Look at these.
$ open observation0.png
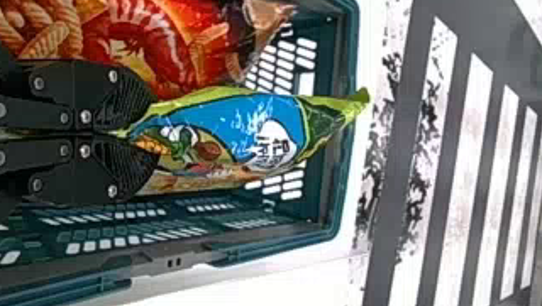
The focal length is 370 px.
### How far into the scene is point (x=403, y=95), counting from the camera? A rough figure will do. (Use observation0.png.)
2.2m.

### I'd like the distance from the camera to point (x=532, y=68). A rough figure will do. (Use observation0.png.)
4.3m.

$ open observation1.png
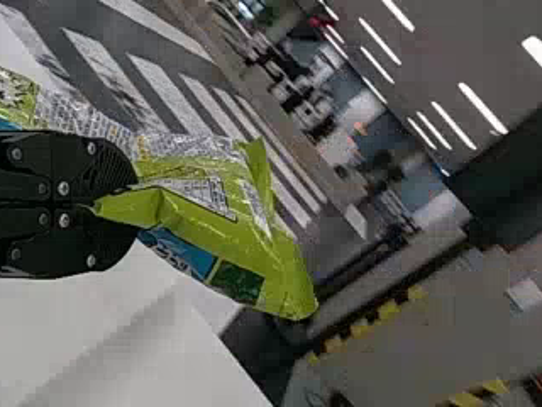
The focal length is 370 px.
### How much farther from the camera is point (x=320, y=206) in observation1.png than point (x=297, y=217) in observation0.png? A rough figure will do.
5.1m.

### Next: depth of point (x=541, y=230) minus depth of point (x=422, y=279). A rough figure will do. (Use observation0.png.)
3.0m.

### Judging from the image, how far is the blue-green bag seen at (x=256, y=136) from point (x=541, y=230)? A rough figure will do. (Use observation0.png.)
6.9m.

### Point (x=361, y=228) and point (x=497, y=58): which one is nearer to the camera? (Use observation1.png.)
Point (x=497, y=58).

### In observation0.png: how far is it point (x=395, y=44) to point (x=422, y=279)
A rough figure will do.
1.7m.

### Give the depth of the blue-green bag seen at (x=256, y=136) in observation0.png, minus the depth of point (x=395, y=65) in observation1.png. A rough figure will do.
-7.7m.

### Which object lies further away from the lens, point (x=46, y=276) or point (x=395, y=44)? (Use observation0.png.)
Point (x=395, y=44).

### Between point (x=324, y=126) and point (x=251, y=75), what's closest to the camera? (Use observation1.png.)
Point (x=251, y=75).

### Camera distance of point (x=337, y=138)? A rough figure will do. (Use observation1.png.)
8.6m.

